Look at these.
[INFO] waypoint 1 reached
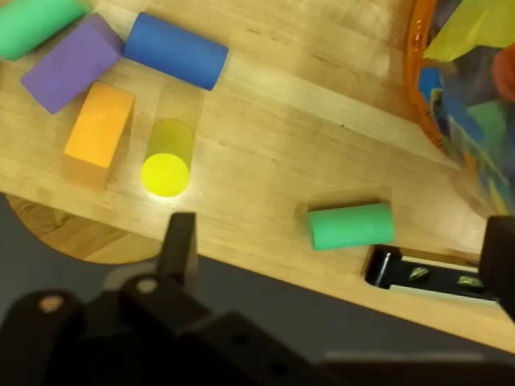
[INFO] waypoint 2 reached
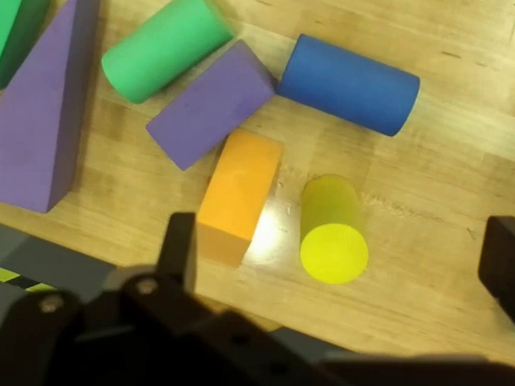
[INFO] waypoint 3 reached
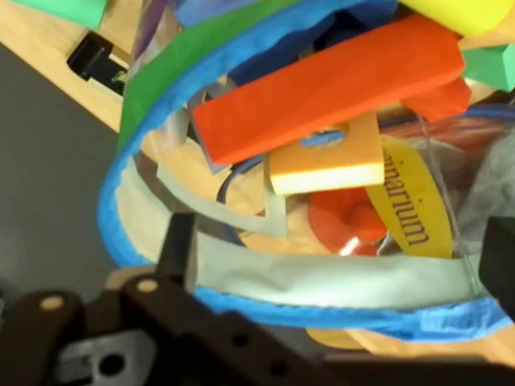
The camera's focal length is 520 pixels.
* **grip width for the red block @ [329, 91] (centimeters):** 4
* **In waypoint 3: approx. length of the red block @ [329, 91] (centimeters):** 15
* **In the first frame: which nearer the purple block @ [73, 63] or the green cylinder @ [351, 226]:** purple block
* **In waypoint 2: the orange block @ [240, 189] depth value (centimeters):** 32
